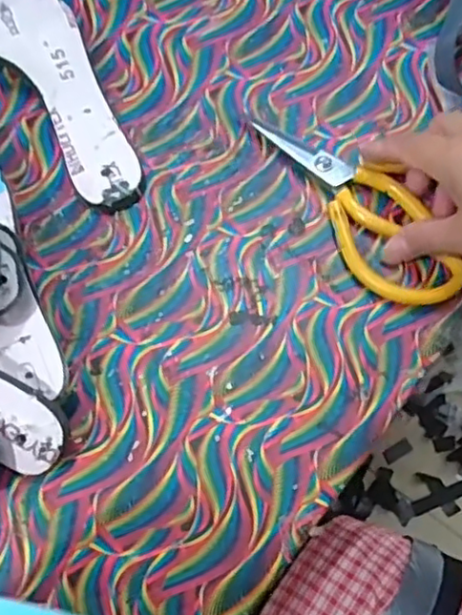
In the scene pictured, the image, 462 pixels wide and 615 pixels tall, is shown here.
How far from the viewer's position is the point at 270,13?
50.1 centimetres

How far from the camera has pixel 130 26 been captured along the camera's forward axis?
0.503m

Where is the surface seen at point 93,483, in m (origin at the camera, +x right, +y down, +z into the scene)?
(-0.080, 0.105, 0.358)

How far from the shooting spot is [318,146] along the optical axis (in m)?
0.443

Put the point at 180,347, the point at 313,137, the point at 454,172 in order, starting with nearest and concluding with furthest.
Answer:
the point at 454,172, the point at 180,347, the point at 313,137

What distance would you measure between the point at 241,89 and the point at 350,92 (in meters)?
0.079

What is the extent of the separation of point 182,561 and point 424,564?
18.1 cm

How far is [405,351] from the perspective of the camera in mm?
379

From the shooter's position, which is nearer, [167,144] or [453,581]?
[453,581]

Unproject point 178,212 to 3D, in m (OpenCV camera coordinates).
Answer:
(-0.033, -0.060, 0.432)

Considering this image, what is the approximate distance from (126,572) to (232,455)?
0.088m

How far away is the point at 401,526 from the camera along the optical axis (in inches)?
37.64

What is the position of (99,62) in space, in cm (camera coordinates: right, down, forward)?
(-9.3, -17.3, 49.0)

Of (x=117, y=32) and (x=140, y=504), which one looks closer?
(x=140, y=504)

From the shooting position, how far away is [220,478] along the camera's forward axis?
35.3 cm

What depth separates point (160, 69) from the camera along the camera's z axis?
0.485 meters

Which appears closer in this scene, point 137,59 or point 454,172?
point 454,172

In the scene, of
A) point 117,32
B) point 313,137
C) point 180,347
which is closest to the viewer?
point 180,347

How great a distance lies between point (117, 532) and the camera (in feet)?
1.129

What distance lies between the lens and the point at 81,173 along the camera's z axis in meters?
0.439

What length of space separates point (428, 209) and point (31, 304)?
0.842ft

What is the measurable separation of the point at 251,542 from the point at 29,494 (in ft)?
0.433

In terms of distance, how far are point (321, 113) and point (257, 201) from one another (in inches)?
3.35
